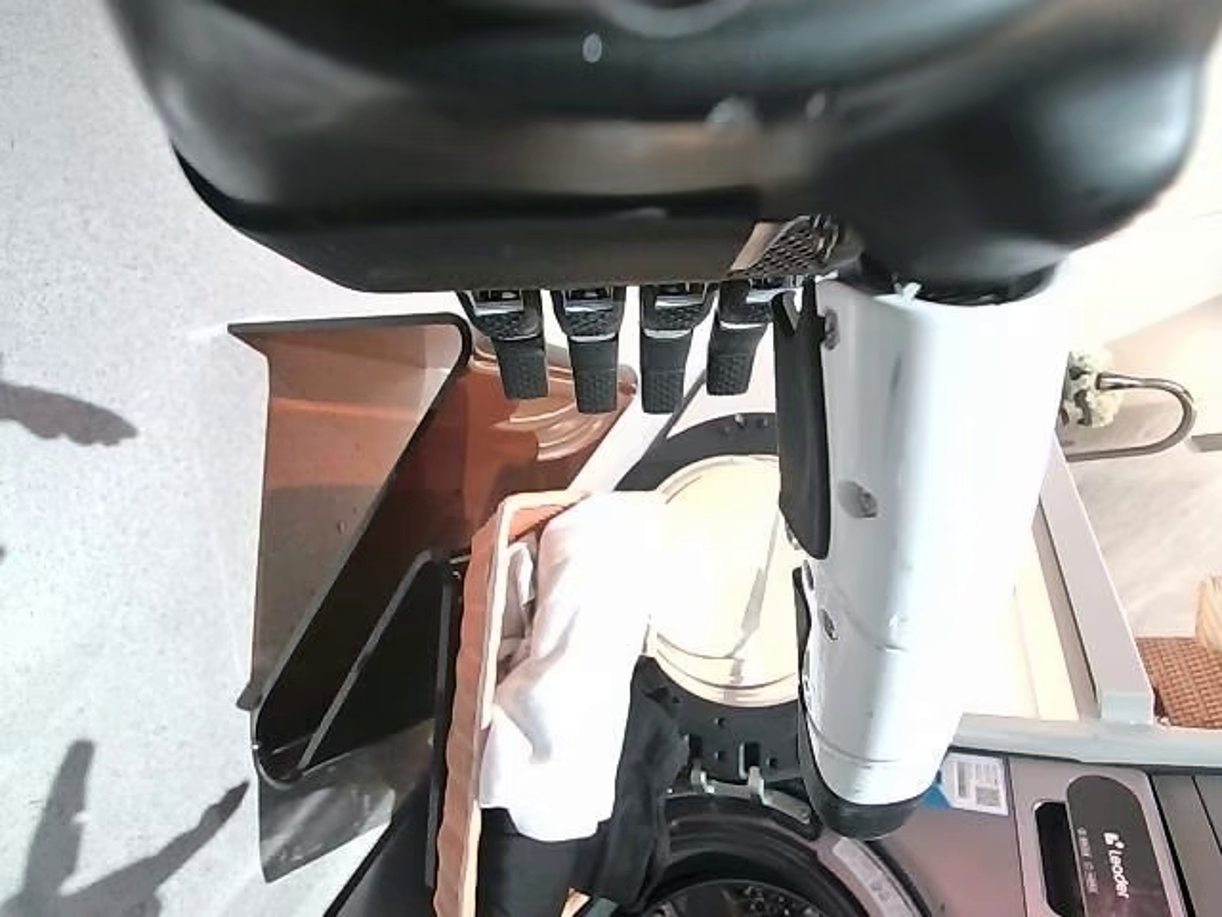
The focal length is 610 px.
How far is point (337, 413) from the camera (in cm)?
71.0
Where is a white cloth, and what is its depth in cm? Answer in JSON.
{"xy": [554, 746], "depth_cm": 39.1}
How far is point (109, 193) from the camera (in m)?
0.536
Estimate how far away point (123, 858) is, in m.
0.510
